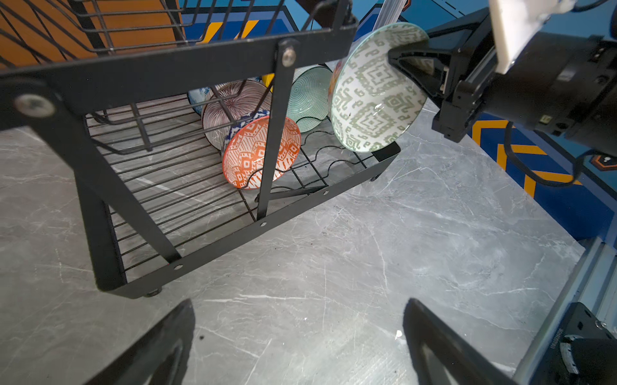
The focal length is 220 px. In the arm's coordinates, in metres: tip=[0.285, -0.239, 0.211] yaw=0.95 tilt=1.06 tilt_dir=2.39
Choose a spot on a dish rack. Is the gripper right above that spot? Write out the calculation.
Dish rack: pixel (101, 64)
Spot straight below the gripper: (261, 329)
Offset right in the picture ~ -0.080 m
Offset up in the picture ~ 0.065 m
Picture right, in the arm's axes = (cos(yaw), sin(yaw)) = (cos(0.95), sin(0.95)) = (0.582, 0.813)
Picture up, in the arm's axes = (-sin(yaw), cos(yaw)) = (-0.813, 0.582)
Move = offset right * picture right + offset up * picture up = -0.080 * (0.582, 0.813) + 0.065 * (-0.813, 0.582) = (-0.099, -0.027) m
New position = tip + move = (0.285, -0.239) + (-0.099, -0.027) = (0.186, -0.266) m
Length of the move = sqrt((-0.099)**2 + (-0.027)**2) = 0.103 m
Lined up (within 0.02 m)? 0.103 >= 0.02, so no
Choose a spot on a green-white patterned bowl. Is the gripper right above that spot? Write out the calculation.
Green-white patterned bowl: pixel (378, 100)
Spot straight below the gripper: (261, 329)
Offset right in the picture ~ 0.111 m
Offset up in the picture ~ 0.220 m
Picture right, in the arm's axes = (cos(yaw), sin(yaw)) = (cos(0.95), sin(0.95)) = (0.582, 0.813)
Picture up, in the arm's axes = (-sin(yaw), cos(yaw)) = (-0.813, 0.582)
Move = offset right * picture right + offset up * picture up = 0.111 * (0.582, 0.813) + 0.220 * (-0.813, 0.582) = (-0.114, 0.218) m
New position = tip + move = (0.285, -0.239) + (-0.114, 0.218) = (0.171, -0.021) m
Length of the move = sqrt((-0.114)**2 + 0.218**2) = 0.246 m
Lined up (within 0.02 m)? 0.246 >= 0.02, so no
